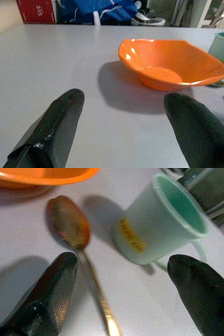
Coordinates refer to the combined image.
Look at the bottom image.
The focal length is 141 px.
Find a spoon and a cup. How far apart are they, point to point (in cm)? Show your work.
Spoon: at (75, 243), depth: about 12.8 cm
Cup: at (158, 223), depth: about 12.1 cm
Difference across the image: about 7.5 cm
Depth difference = 12.8 - 12.1 = 0.7 cm
Straight-line distance = sqrt(difference across the image^2 + depth difference^2) = sqrt(7.5^2 + 0.7^2) = 7.5 cm
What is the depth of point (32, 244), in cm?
11.1
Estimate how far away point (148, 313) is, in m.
0.138
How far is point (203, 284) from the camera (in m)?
0.067
